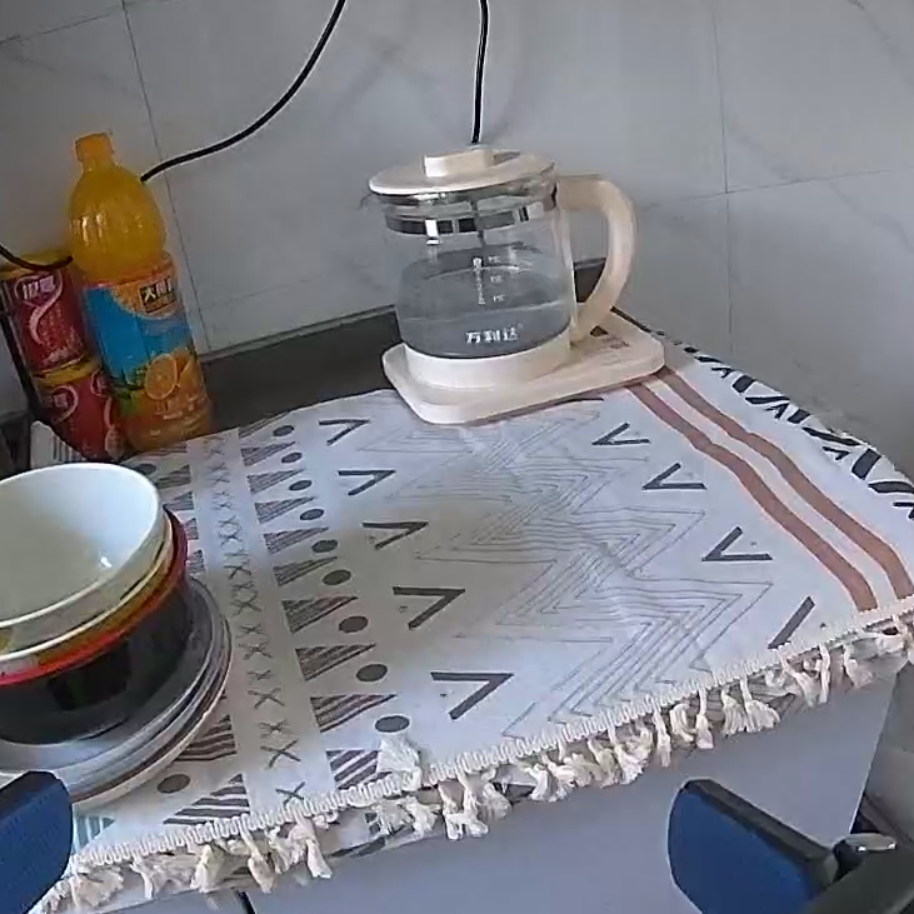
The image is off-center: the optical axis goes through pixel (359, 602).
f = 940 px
Query: Assuming the axes x forward, y left, z up, what is the location of the orange juice bottle in m relative to the camera?
Result: (0.711, 0.193, 0.220)
